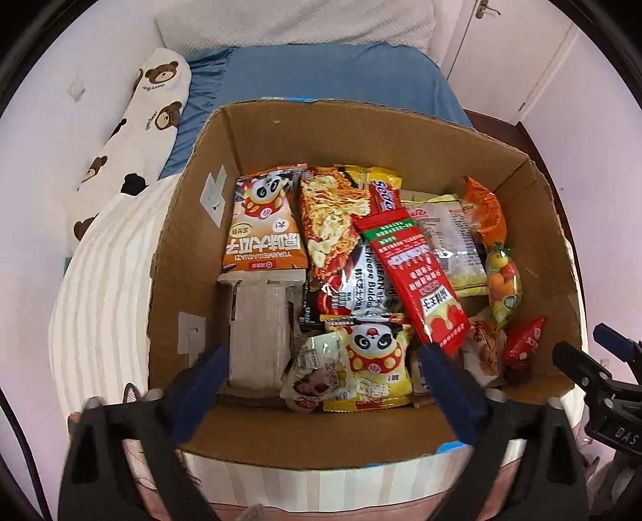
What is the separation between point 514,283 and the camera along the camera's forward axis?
7.68 inches

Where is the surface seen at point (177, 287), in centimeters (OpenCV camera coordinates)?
(-10.2, 0.9, 15.3)

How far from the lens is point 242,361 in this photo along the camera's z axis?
0.19 m

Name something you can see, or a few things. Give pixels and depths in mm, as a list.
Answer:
- pale packet [317, 375]: 182 mm

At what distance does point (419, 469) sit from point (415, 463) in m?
0.01

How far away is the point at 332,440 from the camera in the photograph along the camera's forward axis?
5.45 inches

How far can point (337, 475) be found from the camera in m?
0.19

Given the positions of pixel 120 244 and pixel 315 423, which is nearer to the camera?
pixel 315 423

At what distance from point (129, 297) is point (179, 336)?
0.496 feet

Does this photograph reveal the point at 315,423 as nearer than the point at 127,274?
Yes

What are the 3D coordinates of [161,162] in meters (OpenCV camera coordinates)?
(-0.594, -0.416, 0.711)

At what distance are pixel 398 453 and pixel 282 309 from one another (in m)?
0.14

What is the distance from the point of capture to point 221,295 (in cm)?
22.3

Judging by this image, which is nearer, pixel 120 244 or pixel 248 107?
pixel 248 107

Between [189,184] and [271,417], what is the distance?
0.20 m

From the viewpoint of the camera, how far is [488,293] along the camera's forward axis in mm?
212

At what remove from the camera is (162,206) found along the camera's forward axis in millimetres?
269

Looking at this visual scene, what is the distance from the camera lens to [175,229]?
151 millimetres
